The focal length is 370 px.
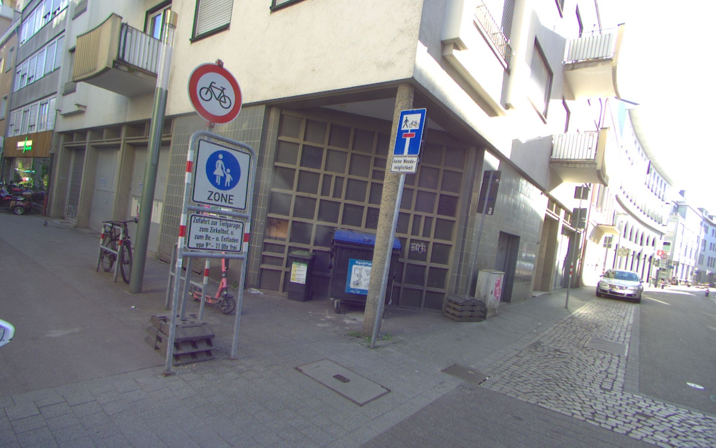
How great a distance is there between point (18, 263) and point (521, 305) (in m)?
12.0

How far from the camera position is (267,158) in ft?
24.1

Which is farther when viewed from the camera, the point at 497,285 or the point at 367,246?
the point at 497,285

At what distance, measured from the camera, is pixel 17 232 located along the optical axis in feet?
37.0

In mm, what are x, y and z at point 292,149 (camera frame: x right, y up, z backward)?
(-1361, 1635, -7449)

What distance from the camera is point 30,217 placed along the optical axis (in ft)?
52.4

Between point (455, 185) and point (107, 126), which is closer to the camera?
point (455, 185)

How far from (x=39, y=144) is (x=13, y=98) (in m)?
9.25

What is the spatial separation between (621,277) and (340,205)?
19.2m

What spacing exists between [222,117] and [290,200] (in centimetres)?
368

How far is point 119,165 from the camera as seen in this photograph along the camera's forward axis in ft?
39.1

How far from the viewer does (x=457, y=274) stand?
311 inches

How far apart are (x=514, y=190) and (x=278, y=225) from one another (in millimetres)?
6257

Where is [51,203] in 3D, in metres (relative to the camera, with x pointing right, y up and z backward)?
(-13.85, 1.34, -16.55)

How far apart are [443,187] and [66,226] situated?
15.0 metres

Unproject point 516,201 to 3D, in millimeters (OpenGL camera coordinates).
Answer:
(4263, 850, -9992)

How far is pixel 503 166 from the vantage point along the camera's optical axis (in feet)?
28.8

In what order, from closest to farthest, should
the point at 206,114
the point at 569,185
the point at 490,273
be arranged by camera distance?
the point at 206,114
the point at 490,273
the point at 569,185

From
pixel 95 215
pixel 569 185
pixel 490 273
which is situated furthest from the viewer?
pixel 569 185

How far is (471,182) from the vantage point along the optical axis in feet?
25.8

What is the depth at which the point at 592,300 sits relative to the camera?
15.8m

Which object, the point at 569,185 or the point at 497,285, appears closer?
the point at 497,285

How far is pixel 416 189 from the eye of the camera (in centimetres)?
774
